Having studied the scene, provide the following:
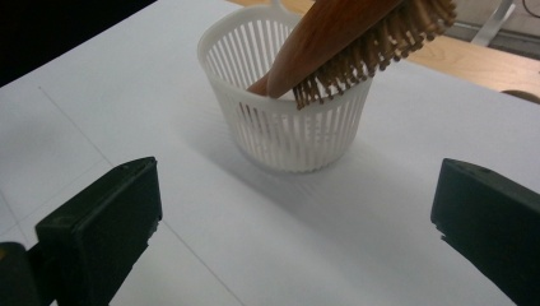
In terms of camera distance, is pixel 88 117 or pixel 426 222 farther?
pixel 88 117

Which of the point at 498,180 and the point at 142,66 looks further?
the point at 142,66

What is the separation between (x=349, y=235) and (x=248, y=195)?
88mm

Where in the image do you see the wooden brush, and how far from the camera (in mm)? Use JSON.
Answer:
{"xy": [344, 38], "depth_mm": 117}

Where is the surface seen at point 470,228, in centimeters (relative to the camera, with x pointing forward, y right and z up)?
(7.7, 5.6, -2.1)

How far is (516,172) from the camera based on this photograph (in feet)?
0.733

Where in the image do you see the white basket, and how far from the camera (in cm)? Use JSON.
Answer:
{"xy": [287, 120], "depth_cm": 18.7}

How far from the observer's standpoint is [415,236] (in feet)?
0.669

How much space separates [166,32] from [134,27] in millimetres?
67

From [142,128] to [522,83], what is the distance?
422 mm

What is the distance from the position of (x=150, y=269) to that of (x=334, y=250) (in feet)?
0.465

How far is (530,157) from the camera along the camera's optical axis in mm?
229

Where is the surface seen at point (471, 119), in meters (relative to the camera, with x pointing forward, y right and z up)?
(0.259, 0.191, 0.031)

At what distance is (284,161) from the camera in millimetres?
228

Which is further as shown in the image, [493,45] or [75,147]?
[493,45]

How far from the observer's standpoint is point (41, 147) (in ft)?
1.014

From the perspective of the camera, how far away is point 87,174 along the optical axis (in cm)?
27.9

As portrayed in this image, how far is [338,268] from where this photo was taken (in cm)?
19.8

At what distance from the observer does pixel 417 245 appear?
20.0 centimetres
